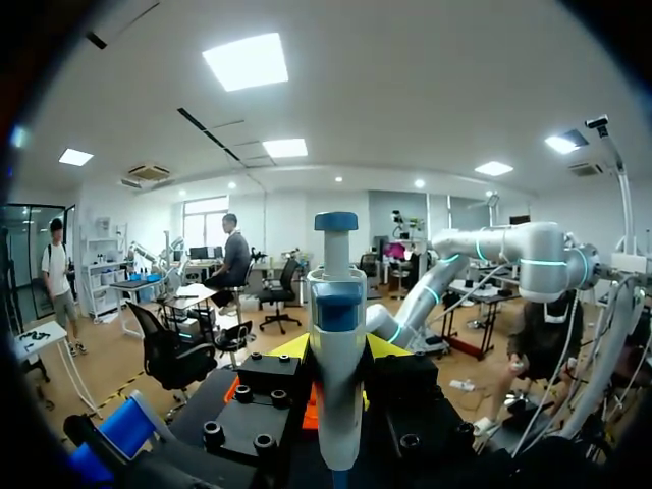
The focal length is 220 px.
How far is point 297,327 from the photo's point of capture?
2971 millimetres

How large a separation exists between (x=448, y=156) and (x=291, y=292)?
331.9 cm

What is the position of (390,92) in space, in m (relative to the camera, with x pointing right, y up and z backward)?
(0.513, 1.536, -1.566)

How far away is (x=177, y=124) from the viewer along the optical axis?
5.267 feet

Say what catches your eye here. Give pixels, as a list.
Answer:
- pipette (336, 307)

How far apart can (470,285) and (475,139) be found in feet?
6.54

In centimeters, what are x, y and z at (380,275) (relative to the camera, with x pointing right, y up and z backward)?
(108.1, -50.1, -519.6)

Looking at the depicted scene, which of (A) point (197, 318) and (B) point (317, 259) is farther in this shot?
(B) point (317, 259)

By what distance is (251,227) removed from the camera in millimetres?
5173

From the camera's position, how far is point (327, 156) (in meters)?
3.36

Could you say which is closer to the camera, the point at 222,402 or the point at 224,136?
the point at 222,402

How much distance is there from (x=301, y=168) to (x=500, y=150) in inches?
134.52

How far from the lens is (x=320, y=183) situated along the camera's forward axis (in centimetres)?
471.9

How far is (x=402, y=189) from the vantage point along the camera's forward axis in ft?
17.18

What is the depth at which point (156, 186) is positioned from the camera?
325.9 centimetres

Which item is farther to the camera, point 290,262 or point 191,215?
point 191,215

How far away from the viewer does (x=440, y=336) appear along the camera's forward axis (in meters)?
2.42

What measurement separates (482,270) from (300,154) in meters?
3.85
